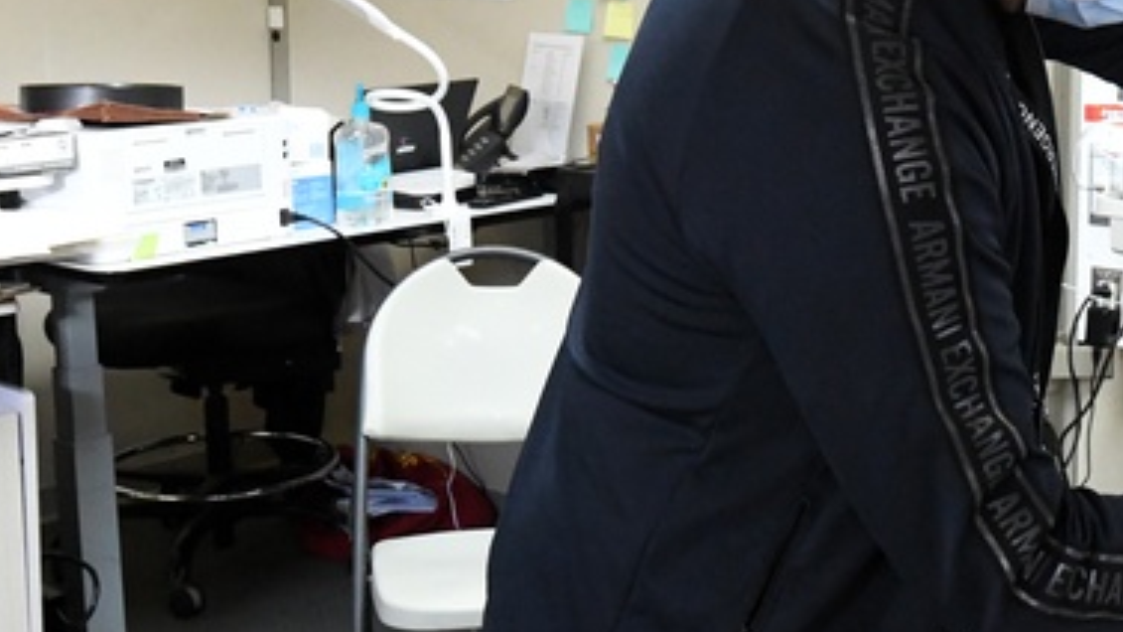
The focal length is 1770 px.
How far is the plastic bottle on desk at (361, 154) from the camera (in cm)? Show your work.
Endpoints: (360, 87), (365, 220)
True size ≈ 23.7 cm
Size in the image = sqrt((365 - 360)^2 + (220 - 87)^2) = 133 px
Depth = focal length * true size / size in the image = 1770 * 23.7 / 133 = 315.4 cm
